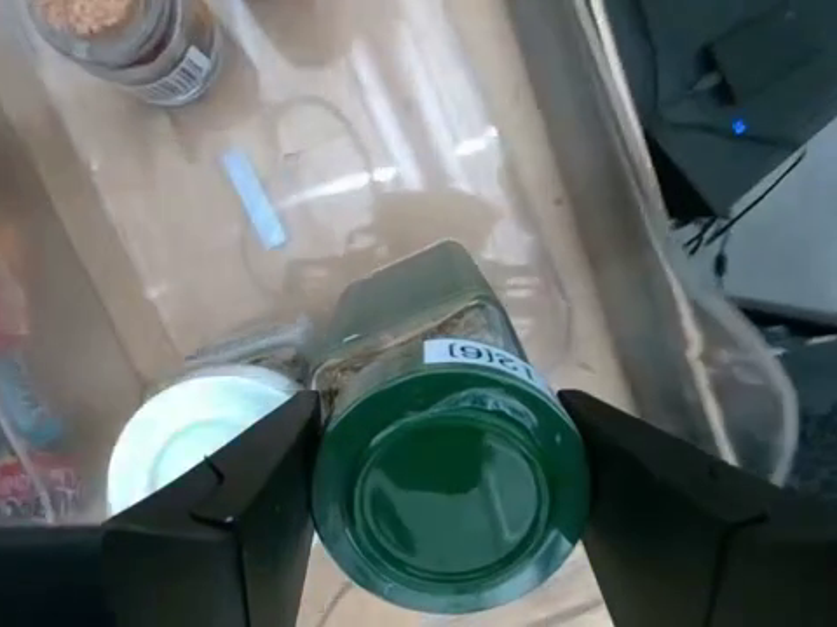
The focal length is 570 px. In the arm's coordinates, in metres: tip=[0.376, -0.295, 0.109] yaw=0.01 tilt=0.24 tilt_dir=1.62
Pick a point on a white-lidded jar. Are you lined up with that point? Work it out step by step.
White-lidded jar: pixel (171, 429)
Going straight down, the gripper lands at: (436, 412)
Offset right in the picture: about -0.054 m
Offset up in the picture: about -0.005 m
Picture right, in the arm's axes = (cos(yaw), sin(yaw)) = (cos(0.01), sin(0.01)) = (1.000, 0.010)
Picture up, in the arm's axes = (-sin(yaw), cos(yaw)) = (-0.010, 1.000)
Move = offset right * picture right + offset up * picture up = -0.054 * (1.000, 0.010) + (-0.005) * (-0.010, 1.000) = (-0.054, -0.006) m
Target = tip + move = (0.376, -0.295) + (-0.054, -0.006) = (0.322, -0.301) m
Distance to move = sqrt((-0.054)^2 + (-0.006)^2) = 0.054 m
Lined up (within 0.02 m)? 0.054 >= 0.02, so no
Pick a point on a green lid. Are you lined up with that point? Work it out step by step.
Green lid: pixel (452, 497)
Going straight down, the gripper lands at: (436, 412)
Offset right in the picture: about 0.000 m
Offset up in the picture: about -0.005 m
Picture right, in the arm's axes = (cos(yaw), sin(yaw)) = (cos(0.01), sin(0.01)) = (1.000, 0.010)
Picture up, in the arm's axes = (-sin(yaw), cos(yaw)) = (-0.010, 1.000)
Move = offset right * picture right + offset up * picture up = 0.000 * (1.000, 0.010) + (-0.005) * (-0.010, 1.000) = (0.000, -0.005) m
Target = tip + move = (0.376, -0.295) + (0.000, -0.005) = (0.376, -0.300) m
Distance to move = sqrt(0.000^2 + (-0.005)^2) = 0.005 m
Lined up (within 0.02 m)? 0.005 < 0.02, so yes
